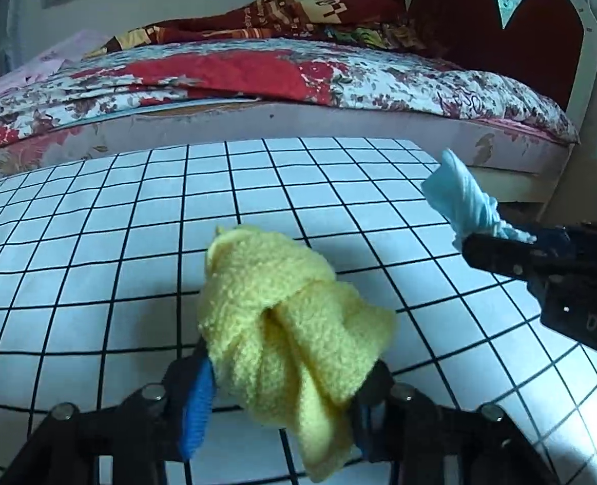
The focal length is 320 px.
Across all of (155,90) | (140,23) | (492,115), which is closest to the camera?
(155,90)

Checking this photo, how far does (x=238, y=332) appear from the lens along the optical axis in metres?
0.089

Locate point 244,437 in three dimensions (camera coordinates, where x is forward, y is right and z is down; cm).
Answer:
(12.0, -2.3, 8.7)

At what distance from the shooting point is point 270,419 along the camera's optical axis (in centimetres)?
8.8

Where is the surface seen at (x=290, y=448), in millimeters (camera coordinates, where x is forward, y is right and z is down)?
(118, -2, 91)

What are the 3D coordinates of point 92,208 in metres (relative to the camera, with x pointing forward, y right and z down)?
(0.242, -0.187, -0.033)

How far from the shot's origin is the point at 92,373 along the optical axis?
0.131 meters

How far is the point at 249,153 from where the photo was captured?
13.14 inches

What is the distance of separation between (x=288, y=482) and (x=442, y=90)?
588mm

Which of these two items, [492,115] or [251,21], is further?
[251,21]

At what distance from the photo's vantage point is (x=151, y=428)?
5.8 centimetres

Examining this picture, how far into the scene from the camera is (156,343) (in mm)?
152

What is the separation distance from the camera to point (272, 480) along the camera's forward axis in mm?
105

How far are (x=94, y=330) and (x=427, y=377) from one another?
0.191 m

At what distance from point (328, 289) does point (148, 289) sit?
0.444 ft

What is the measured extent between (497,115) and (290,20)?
919mm

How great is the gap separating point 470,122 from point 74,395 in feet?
2.195

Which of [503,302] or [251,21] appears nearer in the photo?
[503,302]

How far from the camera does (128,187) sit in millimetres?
271

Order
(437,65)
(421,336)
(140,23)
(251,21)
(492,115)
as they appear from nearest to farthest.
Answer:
1. (421,336)
2. (492,115)
3. (437,65)
4. (251,21)
5. (140,23)

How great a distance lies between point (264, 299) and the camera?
88 millimetres

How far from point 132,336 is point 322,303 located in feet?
0.406

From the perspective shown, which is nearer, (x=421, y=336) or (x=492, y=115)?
(x=421, y=336)
